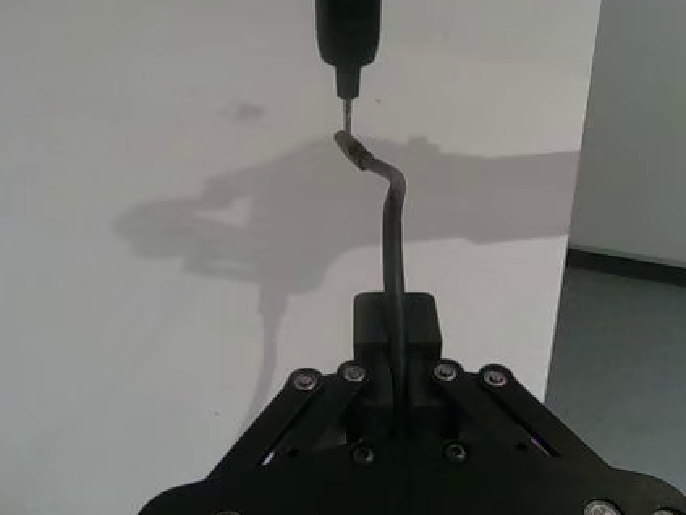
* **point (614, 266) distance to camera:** 133.1 centimeters.
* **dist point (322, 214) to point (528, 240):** 12.5 centimeters.
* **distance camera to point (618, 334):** 122.2 centimeters.
